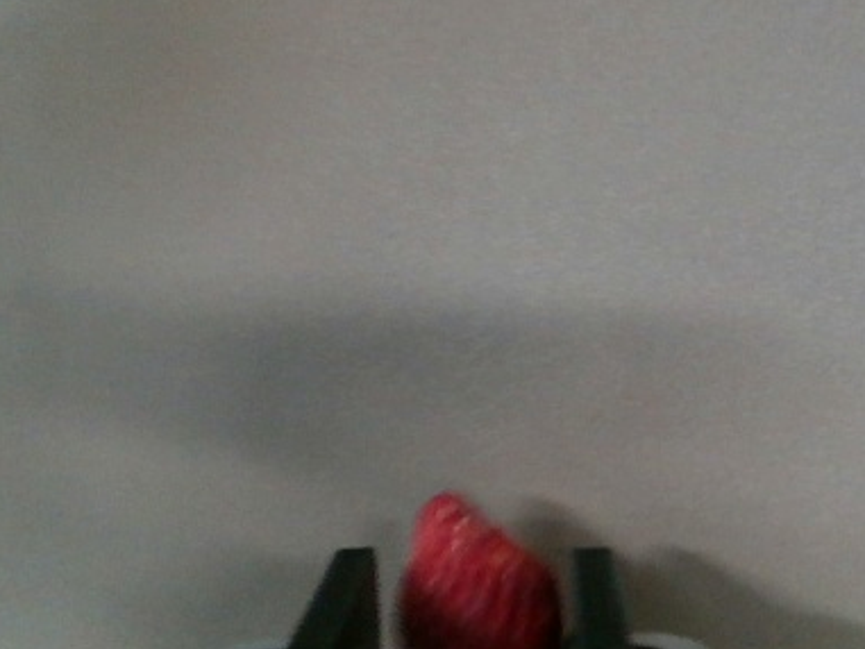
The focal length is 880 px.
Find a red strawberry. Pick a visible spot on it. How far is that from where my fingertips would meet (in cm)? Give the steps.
Where the fingertips would meet: at (472, 595), depth ≈ 16.4 cm
Red strawberry: at (482, 622), depth ≈ 13.8 cm
Forward = object depth − fingertip depth = 13.8 − 16.4 = -2.6 cm
Right of the fingertips ≈ 0.3 cm
Down from the fingertips ≈ -0.5 cm
Total distance = √(forward² + right² + down²) = √((-2.6)² + 0.3² + (-0.5)²) = 2.7 cm
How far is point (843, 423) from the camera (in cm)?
16.1
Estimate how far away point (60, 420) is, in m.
0.219
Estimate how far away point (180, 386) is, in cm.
20.8
